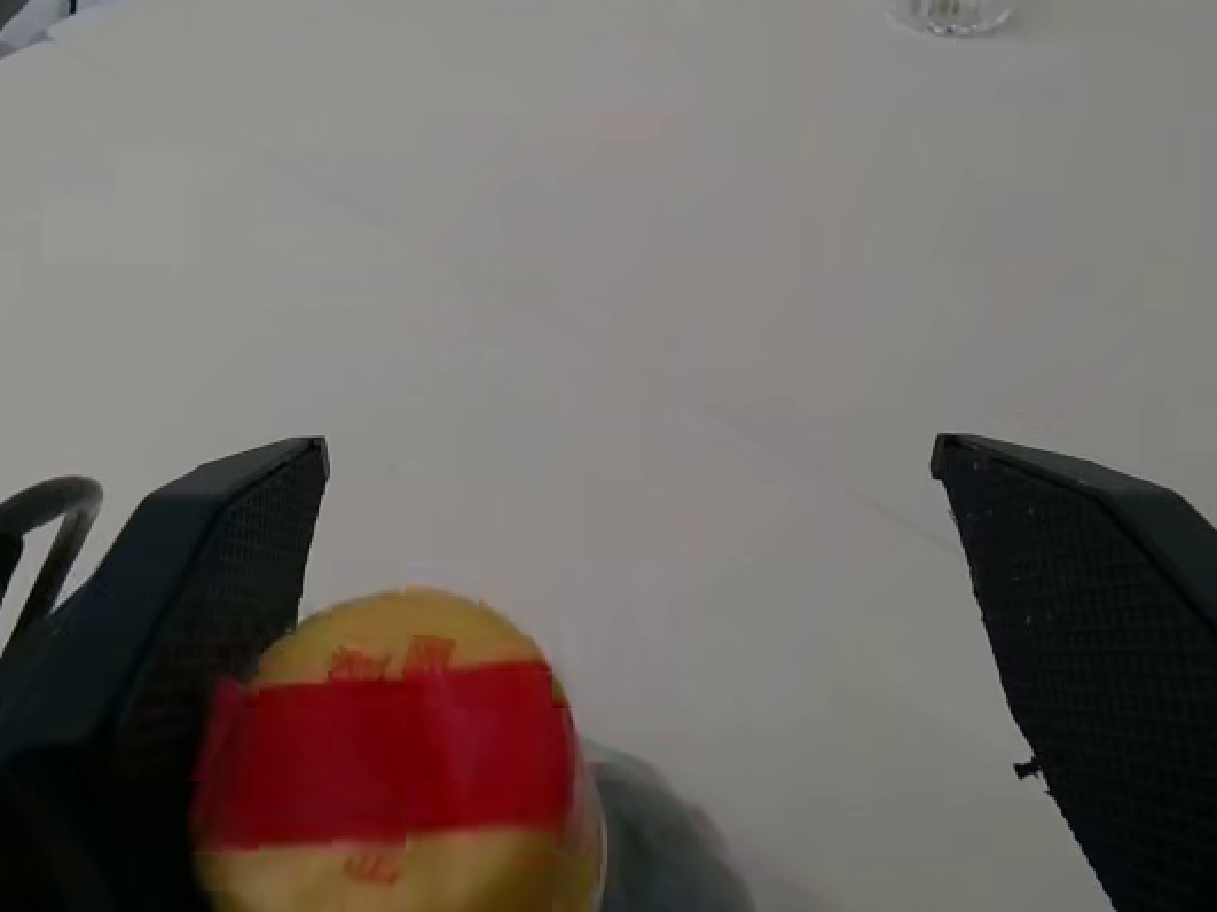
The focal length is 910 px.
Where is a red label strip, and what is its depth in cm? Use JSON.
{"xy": [386, 761], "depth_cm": 6.8}
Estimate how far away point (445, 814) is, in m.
0.065
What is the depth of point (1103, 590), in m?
0.073
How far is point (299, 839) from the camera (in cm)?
6.4
